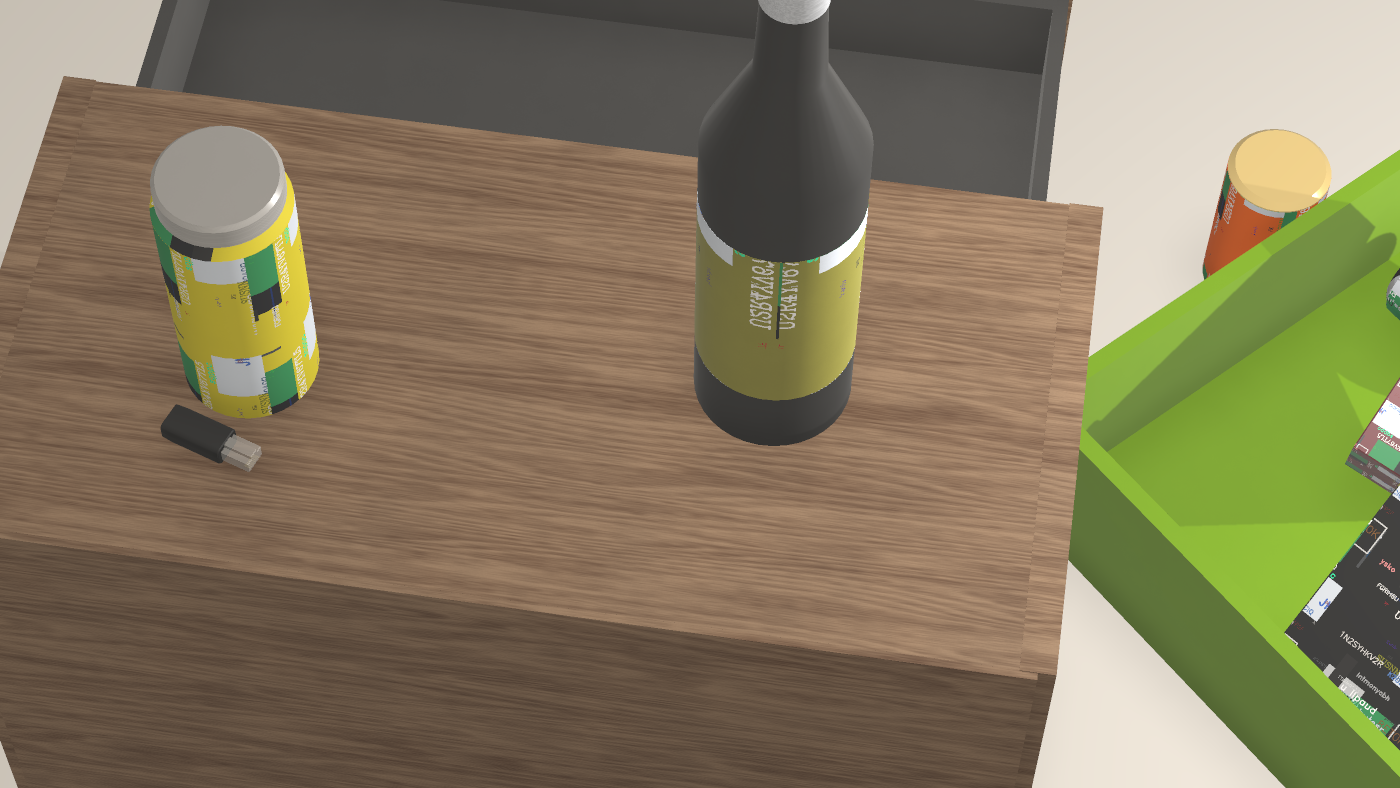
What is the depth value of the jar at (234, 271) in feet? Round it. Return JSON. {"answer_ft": 5}
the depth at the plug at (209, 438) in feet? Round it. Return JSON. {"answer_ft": 5}
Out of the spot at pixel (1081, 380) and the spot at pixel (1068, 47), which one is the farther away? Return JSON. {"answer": "spot at pixel (1068, 47)"}
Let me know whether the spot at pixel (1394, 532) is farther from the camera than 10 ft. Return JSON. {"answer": false}
